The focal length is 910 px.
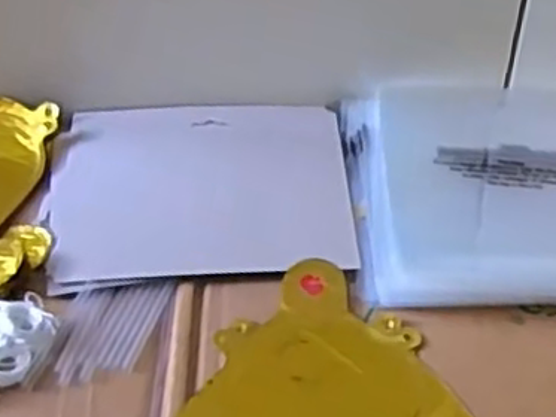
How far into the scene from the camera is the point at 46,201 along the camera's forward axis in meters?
0.651

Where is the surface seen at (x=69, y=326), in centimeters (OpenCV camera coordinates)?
(-12.4, 7.2, 56.4)

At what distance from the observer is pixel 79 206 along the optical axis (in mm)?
643

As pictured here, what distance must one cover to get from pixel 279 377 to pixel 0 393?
6.20 inches

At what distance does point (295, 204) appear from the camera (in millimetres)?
638

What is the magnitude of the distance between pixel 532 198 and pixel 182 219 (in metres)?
0.245

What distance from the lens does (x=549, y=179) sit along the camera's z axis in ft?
2.108

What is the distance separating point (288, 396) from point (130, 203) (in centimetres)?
19.4

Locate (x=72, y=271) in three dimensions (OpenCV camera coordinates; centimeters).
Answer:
(-12.9, 4.0, 59.4)

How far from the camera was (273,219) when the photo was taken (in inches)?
24.69

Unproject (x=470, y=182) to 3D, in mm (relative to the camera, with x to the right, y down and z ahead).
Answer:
(139, -19, 641)

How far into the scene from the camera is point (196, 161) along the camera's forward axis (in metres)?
0.675

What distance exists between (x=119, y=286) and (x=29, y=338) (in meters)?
0.064

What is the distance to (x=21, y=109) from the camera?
71.3 centimetres

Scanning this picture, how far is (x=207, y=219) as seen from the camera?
0.630 metres

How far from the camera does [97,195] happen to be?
652mm
